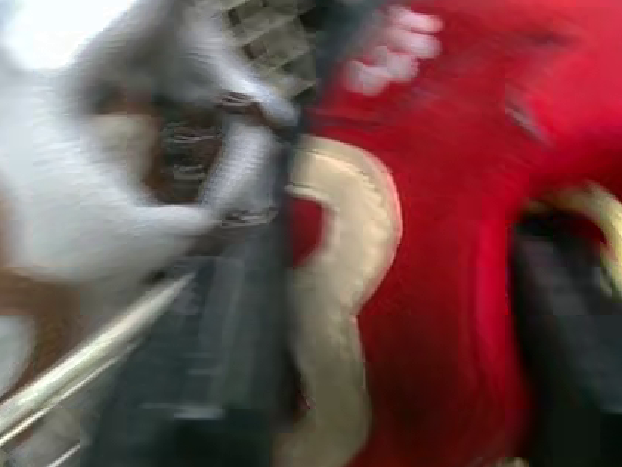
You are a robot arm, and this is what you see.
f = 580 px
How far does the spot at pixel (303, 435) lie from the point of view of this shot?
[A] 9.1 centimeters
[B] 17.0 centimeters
[A] 9.1 centimeters
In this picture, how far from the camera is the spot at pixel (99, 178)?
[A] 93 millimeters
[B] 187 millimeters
[A] 93 millimeters
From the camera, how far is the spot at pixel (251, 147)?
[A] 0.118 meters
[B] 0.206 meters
[A] 0.118 meters
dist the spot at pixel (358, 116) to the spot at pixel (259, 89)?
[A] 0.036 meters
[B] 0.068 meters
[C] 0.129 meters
[A] 0.036 meters
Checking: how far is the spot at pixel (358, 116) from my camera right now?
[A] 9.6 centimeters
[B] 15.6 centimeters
[A] 9.6 centimeters
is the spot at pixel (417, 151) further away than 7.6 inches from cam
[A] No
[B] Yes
[A] No
